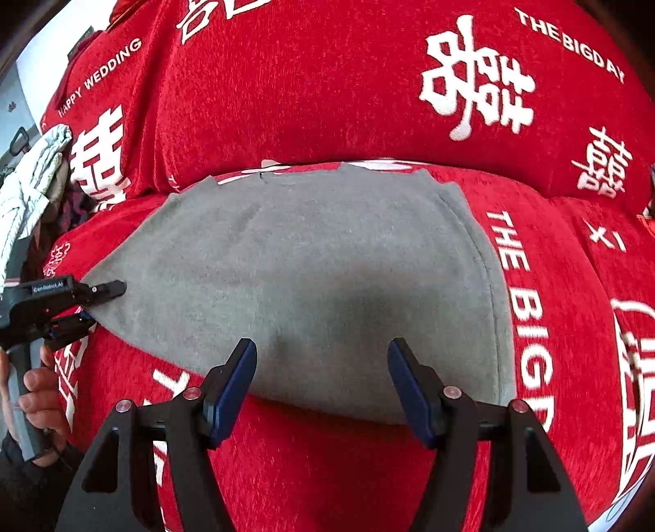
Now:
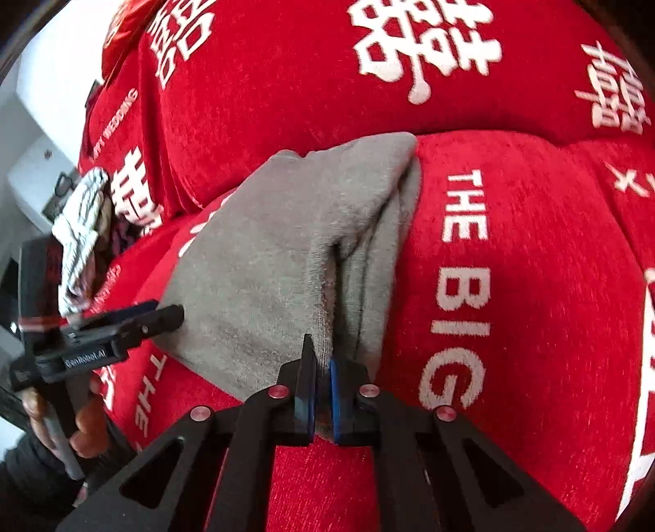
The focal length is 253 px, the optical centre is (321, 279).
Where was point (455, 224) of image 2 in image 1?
[507, 255]
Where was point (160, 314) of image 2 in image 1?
moved
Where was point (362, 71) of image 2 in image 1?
[422, 96]
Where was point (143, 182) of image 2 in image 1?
[115, 149]
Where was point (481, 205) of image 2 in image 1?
[518, 242]
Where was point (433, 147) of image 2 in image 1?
[461, 181]
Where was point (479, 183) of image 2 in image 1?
[510, 223]
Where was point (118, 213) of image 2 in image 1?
[73, 181]
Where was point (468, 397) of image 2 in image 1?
[547, 376]
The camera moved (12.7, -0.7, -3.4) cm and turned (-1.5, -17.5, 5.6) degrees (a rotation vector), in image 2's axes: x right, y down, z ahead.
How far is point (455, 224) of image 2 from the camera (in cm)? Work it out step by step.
Same point in image 1: (507, 255)
Lens distortion: too large to triangulate
Estimated depth: about 16.4 cm
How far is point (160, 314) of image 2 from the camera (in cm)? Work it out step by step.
Same point in image 1: it moved, so can't triangulate
Estimated depth: about 16.7 cm
